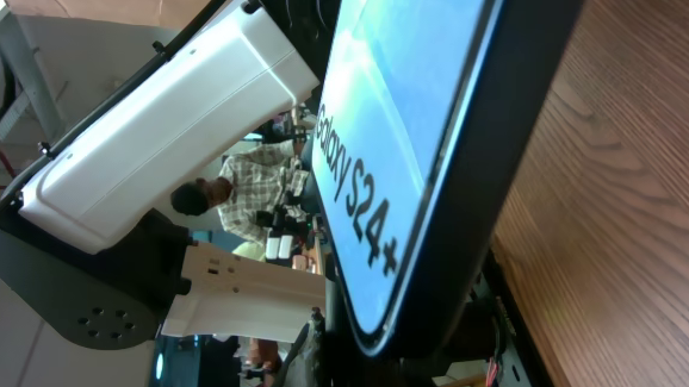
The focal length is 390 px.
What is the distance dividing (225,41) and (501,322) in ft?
1.267

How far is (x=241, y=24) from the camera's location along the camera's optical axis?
7.22 inches

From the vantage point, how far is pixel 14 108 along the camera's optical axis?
338.5 cm

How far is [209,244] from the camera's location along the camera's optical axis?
0.314 metres

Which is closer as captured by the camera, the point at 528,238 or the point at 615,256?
the point at 615,256

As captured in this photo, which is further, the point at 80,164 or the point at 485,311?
the point at 485,311

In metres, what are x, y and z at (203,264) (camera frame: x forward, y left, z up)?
(0.294, 0.107, -0.054)

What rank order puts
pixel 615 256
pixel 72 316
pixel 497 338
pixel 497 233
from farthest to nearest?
pixel 497 233, pixel 497 338, pixel 615 256, pixel 72 316

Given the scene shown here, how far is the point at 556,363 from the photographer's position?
1.214ft

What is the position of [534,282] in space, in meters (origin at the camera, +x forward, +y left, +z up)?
(0.402, -0.201, -0.094)

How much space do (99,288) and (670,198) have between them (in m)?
0.390

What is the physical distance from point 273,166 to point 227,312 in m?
1.820

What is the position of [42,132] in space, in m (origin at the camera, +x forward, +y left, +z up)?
(3.713, 2.885, 0.580)

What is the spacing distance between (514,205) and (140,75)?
0.389 m

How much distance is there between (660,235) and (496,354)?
0.206 metres

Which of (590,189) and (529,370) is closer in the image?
(590,189)

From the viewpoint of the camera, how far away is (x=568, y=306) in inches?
14.09

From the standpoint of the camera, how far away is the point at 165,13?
656 mm

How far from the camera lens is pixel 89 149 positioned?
205mm

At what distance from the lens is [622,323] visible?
305 millimetres

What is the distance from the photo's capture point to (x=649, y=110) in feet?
0.951

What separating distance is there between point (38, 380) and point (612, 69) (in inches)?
171.90

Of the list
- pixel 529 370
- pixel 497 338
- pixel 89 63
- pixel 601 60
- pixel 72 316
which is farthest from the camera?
pixel 89 63
